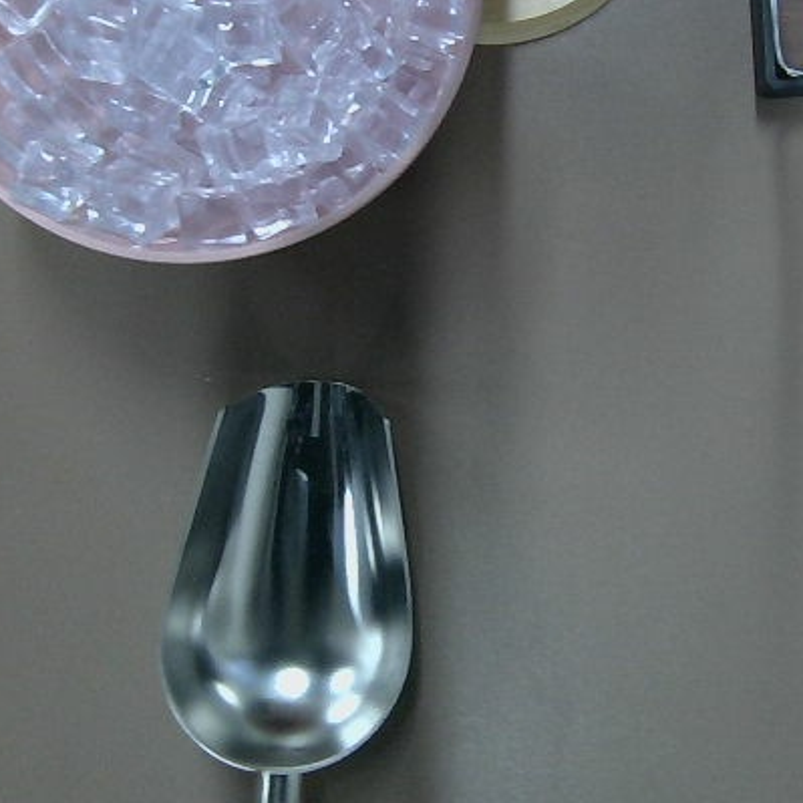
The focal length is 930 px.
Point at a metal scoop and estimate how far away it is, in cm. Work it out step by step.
Pixel: (288, 620)
Edges: (172, 592), (409, 592)
Apparent size = 409 − 172 = 237 px
Real size ≈ 9.4 cm
Depth = focal length × real size ÷ apparent size = 930 × 9.4 ÷ 237 = 36.9 cm
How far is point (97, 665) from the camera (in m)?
0.40
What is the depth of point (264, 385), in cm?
40.1
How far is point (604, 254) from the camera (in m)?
0.40
